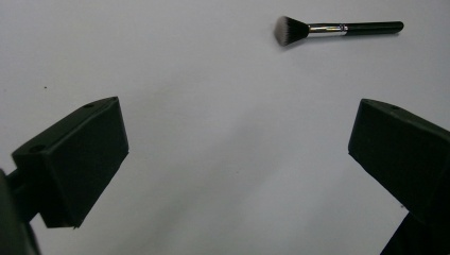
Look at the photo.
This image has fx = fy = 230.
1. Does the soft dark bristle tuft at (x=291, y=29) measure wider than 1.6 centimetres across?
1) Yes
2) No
1
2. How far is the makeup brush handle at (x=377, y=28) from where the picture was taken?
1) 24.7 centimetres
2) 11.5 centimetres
1
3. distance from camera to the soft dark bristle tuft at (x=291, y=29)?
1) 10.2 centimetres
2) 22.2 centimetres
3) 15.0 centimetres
2
